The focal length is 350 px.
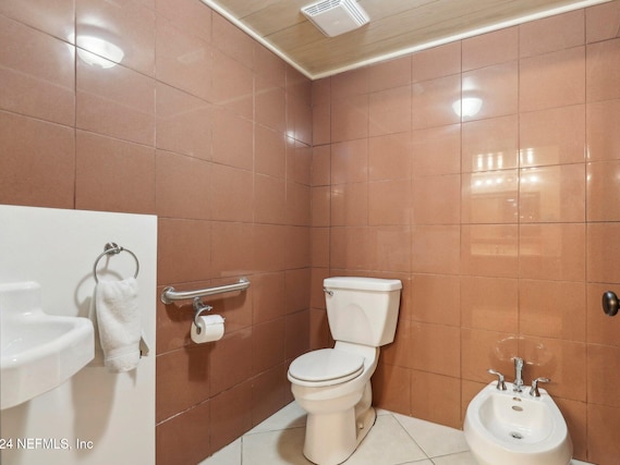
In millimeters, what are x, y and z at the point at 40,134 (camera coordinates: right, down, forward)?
(-872, -318, 1149)

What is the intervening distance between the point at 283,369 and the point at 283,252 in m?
0.75

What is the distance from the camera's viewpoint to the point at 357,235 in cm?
226

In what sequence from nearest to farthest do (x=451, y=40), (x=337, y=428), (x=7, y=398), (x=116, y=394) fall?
1. (x=7, y=398)
2. (x=116, y=394)
3. (x=337, y=428)
4. (x=451, y=40)

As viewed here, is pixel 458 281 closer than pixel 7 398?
No

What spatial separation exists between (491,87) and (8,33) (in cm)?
207

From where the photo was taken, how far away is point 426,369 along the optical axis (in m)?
2.00

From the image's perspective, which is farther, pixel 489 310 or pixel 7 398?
pixel 489 310

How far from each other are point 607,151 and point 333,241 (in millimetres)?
1526

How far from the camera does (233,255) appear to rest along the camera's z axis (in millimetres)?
1843

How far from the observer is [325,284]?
210 centimetres

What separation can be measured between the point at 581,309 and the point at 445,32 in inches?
64.4

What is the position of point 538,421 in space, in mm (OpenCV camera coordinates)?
(1039, 861, 1533)

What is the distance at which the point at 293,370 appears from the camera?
5.38ft

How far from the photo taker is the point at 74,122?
1.23 metres

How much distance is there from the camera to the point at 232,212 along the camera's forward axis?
6.03 ft

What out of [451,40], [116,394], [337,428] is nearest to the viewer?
[116,394]

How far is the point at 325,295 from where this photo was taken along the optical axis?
221cm

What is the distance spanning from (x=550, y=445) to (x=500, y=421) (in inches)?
15.9

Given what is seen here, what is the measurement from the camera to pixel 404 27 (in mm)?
1882

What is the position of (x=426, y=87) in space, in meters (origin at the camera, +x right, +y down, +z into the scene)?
(0.69, -0.86, 2.03)

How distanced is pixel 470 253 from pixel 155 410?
171cm
